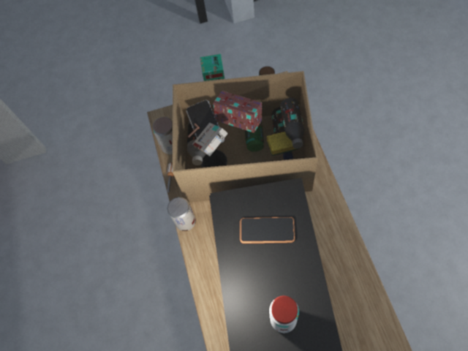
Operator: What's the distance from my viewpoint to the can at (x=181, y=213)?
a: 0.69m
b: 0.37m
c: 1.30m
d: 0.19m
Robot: c
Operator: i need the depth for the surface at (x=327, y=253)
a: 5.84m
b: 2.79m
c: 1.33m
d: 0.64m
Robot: c
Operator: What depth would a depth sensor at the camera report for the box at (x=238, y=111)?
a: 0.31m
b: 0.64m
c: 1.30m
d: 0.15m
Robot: c
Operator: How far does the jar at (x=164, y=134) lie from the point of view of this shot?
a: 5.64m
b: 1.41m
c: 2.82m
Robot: b
